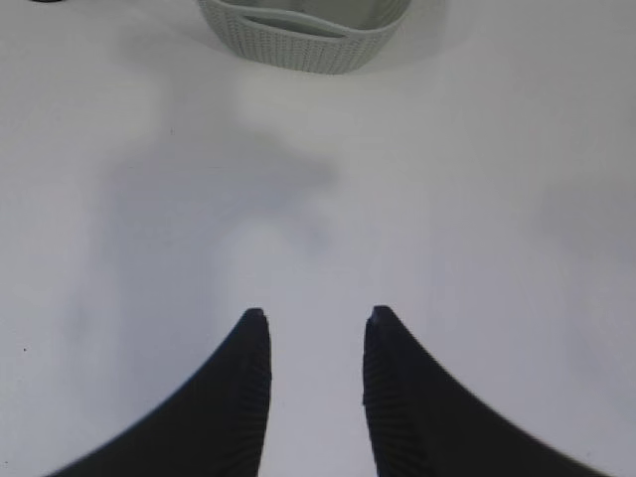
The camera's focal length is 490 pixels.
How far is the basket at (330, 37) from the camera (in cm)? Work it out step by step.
Actual span ≈ 12.3 cm
Opposite edges: (220, 37), (390, 37)
Span in the image = 390 - 220 = 170 px
Distance = focal length × actual span / span in the image = 490 × 12.3 / 170 = 35.5 cm
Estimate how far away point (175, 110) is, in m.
0.383
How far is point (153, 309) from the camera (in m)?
0.359
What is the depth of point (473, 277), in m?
0.385
